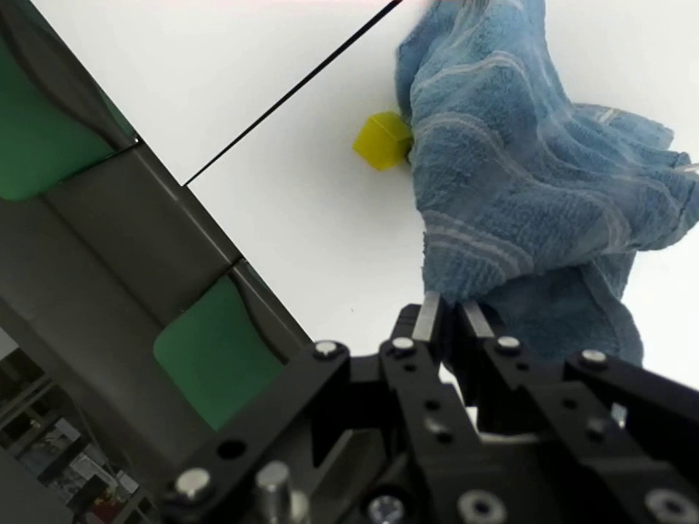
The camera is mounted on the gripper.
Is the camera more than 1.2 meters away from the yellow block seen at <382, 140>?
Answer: no
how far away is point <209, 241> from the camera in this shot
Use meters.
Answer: The depth is 1.361 meters.
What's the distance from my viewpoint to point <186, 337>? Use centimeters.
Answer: It's roughly 116.4 centimeters from the lens.
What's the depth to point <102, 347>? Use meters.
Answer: Point <102, 347> sits about 1.635 meters away.
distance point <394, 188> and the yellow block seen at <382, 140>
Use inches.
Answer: 3.5 inches or so.
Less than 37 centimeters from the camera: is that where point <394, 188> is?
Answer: no
